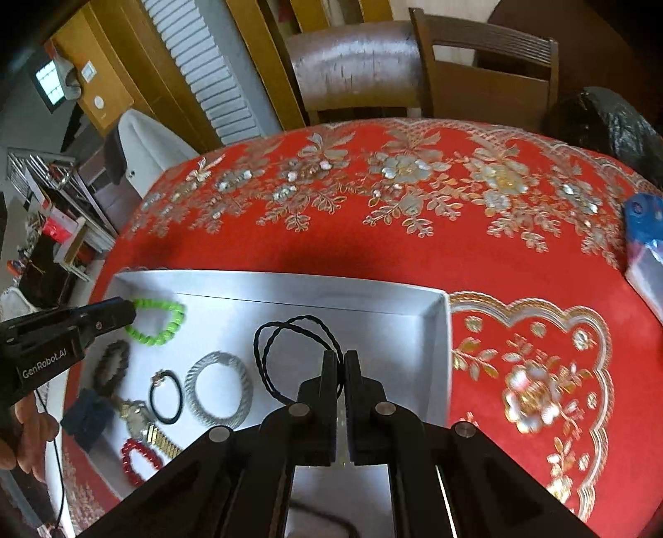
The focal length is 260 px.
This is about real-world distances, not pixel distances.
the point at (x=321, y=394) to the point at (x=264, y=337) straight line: 9.6 cm
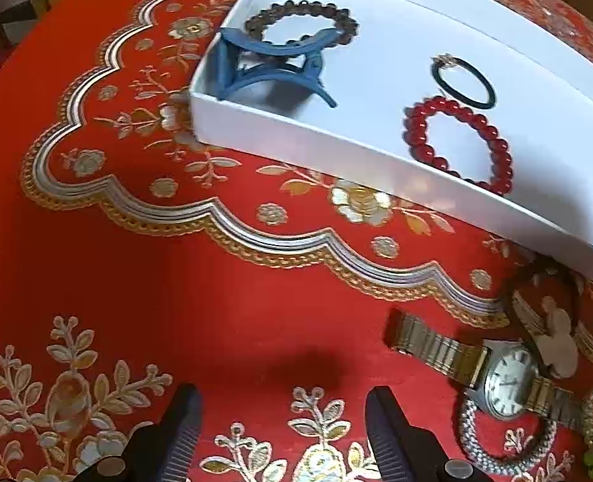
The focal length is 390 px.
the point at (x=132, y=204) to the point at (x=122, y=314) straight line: 5.0 cm
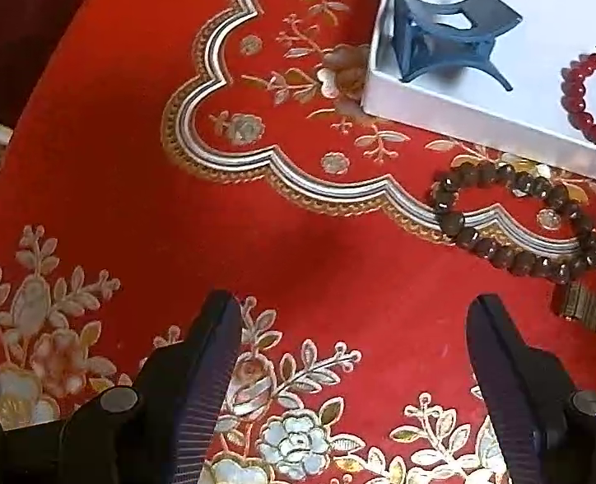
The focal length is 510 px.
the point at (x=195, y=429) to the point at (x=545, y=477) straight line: 6.0 cm
